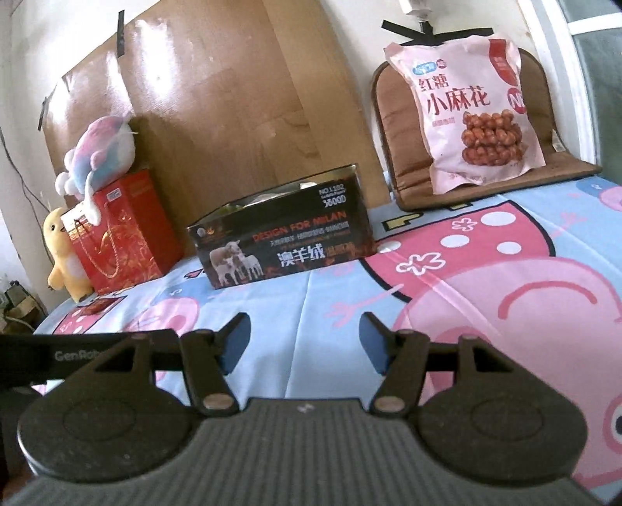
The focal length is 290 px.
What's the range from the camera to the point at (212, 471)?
3.7 centimetres
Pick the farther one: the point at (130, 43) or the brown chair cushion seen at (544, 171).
The point at (130, 43)
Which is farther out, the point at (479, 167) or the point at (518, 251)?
The point at (479, 167)
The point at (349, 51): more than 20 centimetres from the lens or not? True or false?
True
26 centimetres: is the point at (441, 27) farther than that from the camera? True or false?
True
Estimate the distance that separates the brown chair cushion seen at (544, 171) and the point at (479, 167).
11.9 centimetres
